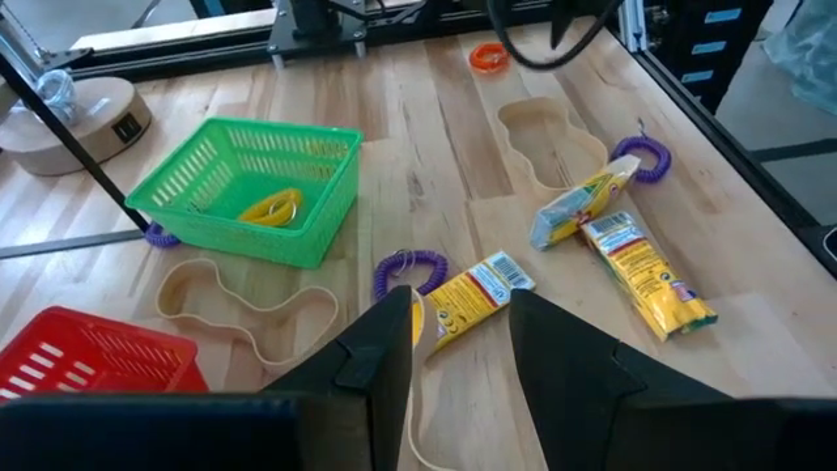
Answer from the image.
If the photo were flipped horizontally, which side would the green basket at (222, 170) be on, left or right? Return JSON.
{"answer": "right"}
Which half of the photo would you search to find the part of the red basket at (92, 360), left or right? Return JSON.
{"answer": "left"}
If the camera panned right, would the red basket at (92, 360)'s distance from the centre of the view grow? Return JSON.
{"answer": "yes"}
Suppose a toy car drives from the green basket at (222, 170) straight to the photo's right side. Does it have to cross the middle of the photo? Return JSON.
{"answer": "yes"}
